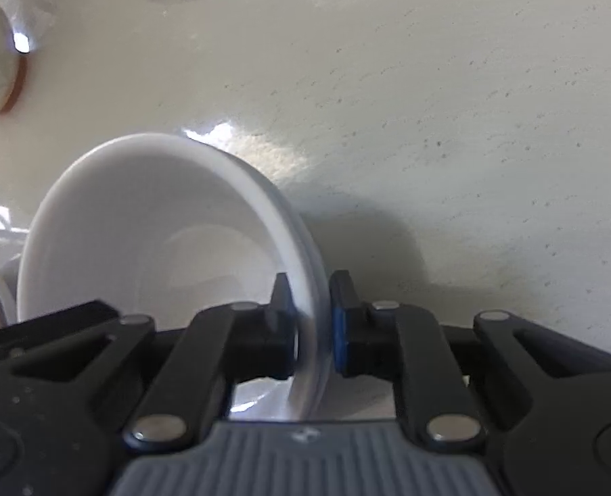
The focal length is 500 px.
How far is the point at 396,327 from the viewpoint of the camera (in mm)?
94

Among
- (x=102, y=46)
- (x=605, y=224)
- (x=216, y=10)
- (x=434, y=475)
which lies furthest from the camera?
(x=102, y=46)

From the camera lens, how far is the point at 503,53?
0.163 metres

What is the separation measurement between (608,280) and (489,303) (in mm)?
42

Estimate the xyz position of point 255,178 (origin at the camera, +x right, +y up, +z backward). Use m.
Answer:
(-0.013, 0.018, -0.124)

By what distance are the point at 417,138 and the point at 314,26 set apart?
0.071 metres

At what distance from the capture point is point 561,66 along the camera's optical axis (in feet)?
0.503

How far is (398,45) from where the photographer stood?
0.602 feet

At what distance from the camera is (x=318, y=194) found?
198mm

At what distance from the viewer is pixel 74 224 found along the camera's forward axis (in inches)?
6.29

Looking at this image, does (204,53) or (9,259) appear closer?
(204,53)

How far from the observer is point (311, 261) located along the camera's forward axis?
4.80 inches

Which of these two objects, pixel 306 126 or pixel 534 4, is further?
pixel 306 126

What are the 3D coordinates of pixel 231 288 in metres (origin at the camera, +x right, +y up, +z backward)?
(-0.027, -0.015, -0.179)

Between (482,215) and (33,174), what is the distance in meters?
0.281

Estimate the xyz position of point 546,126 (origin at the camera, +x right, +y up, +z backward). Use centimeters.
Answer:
(8.5, 4.0, -15.6)

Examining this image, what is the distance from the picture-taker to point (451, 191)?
0.172 meters

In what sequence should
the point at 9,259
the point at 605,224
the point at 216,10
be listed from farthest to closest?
the point at 9,259, the point at 216,10, the point at 605,224

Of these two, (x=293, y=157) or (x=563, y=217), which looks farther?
(x=293, y=157)

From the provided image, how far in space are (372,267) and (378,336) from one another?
0.089 meters

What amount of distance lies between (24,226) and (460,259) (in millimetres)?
276

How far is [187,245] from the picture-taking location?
179mm

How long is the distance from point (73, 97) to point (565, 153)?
0.914 feet
